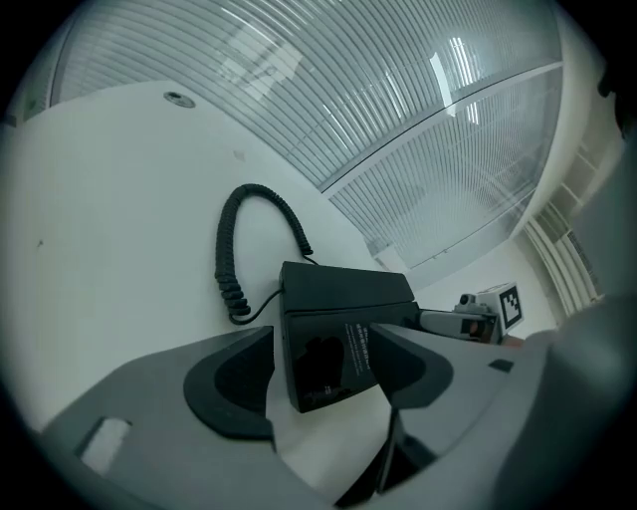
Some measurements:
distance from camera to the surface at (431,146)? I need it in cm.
39.8
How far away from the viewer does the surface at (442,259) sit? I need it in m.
1.173
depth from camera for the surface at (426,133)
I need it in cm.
36.0
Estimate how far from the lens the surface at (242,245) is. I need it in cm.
14.6
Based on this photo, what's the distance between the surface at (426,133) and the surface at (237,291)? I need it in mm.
661
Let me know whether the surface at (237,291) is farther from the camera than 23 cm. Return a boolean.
False
